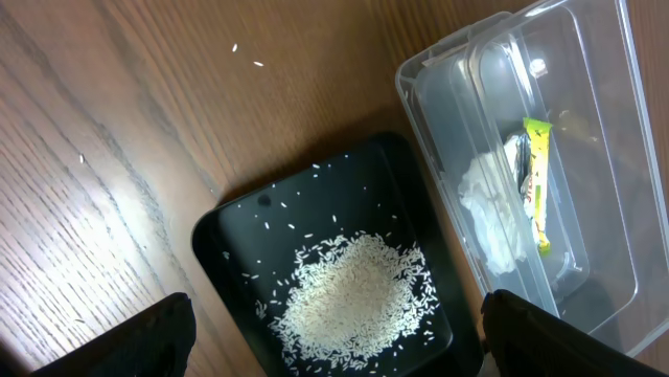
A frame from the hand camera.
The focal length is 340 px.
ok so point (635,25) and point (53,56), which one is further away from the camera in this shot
Point (635,25)
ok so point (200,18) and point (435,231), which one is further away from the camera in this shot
Point (435,231)
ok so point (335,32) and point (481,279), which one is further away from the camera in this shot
Point (481,279)
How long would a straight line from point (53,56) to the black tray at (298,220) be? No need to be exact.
22 centimetres
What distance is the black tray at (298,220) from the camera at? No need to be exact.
31 centimetres
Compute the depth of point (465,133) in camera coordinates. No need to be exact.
29 centimetres
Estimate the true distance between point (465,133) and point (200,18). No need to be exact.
23 centimetres
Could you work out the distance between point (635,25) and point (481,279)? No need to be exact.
34 centimetres
